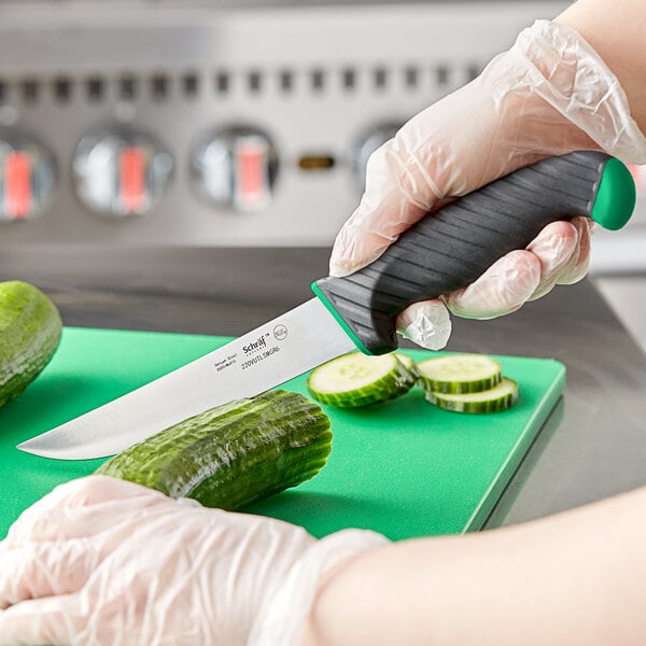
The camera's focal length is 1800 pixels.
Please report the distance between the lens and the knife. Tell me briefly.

The depth is 775 mm.

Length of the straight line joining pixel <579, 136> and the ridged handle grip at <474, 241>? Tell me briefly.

~83 mm

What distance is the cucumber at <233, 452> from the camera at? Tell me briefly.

Roughly 743 mm from the viewpoint.

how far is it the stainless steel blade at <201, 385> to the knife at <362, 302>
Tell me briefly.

They're about 82 mm apart.

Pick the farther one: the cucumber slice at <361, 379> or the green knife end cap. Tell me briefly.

The cucumber slice is farther.

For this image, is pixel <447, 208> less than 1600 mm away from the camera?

yes

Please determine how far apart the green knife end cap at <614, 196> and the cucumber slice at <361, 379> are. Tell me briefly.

Straight line: 196 mm.

